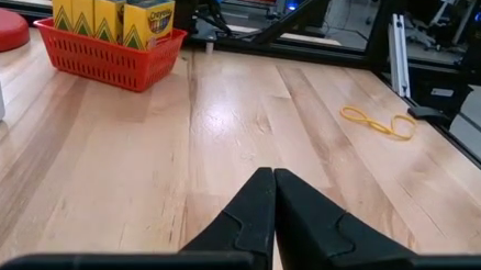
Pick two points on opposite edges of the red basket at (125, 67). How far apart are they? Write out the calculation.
True span ≈ 15.5 cm
Edge pixels: (47, 50), (174, 62)
Apparent span = sqrt((174 - 47)^2 + (62 - 50)^2) = 128 px
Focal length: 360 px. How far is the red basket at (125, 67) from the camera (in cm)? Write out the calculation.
Depth = focal length * true span / apparent span = 360 * 15.5 / 128 = 43.6 cm
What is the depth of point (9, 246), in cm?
21.9
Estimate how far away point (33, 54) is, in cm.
47.6
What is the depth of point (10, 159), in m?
0.288
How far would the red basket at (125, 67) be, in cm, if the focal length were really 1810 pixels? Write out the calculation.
Depth = focal length * true span / apparent span = 1810 * 15.5 / 128 = 219.2 cm
